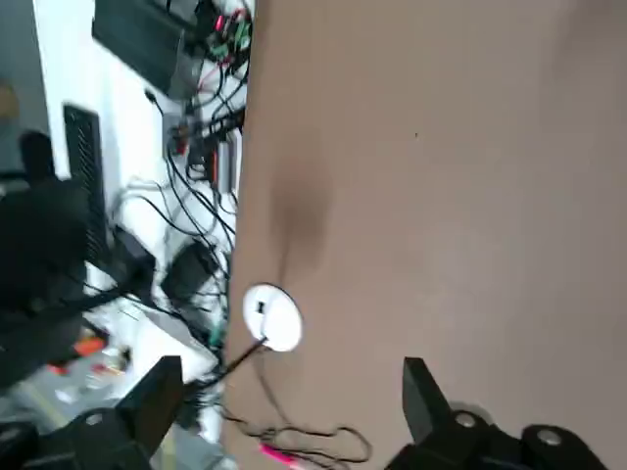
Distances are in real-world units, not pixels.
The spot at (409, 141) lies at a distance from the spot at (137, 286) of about 75.8 cm.
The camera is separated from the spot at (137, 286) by 94.2 cm.
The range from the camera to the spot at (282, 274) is 69.7 cm.
